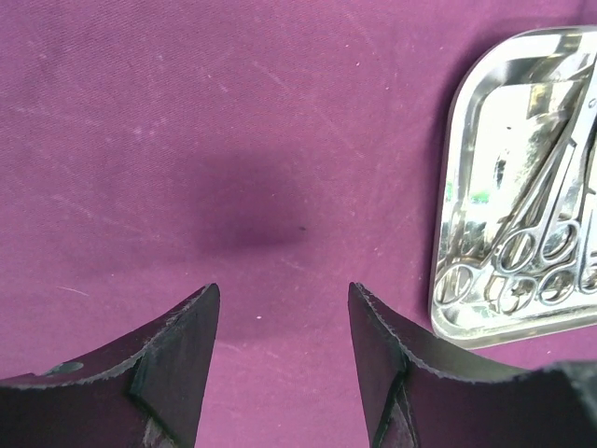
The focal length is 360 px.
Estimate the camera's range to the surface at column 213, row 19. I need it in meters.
about 0.131 meters
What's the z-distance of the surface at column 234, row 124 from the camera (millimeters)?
about 148 millimeters
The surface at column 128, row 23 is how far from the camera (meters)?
about 0.127 meters
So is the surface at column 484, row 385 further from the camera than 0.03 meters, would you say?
yes
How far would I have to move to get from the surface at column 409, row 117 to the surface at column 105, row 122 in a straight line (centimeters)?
about 12.5 centimeters
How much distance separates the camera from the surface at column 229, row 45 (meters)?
about 0.136 meters
